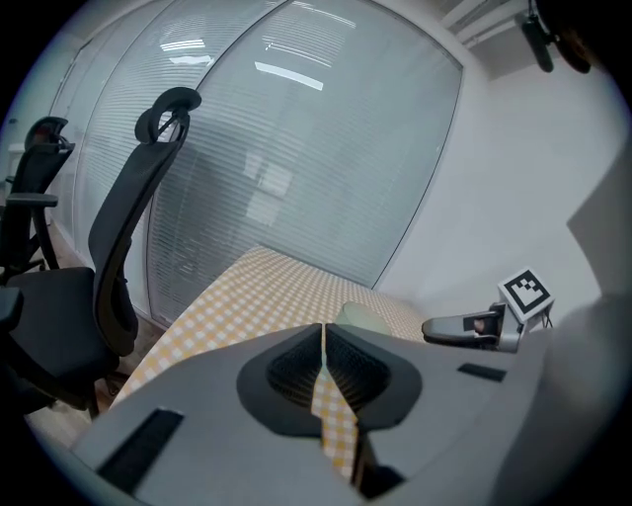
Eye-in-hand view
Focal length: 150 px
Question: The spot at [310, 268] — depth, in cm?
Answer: It's about 54.9 cm away.

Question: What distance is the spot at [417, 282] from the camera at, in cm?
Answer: I'd estimate 66.6 cm.

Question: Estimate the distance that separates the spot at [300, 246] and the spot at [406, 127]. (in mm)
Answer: That's roughly 675 mm.

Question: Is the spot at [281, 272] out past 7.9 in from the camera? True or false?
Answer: true

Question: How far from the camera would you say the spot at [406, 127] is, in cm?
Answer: Its depth is about 46.0 cm.

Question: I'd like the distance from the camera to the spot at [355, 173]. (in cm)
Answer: Estimated at 51.5 cm.

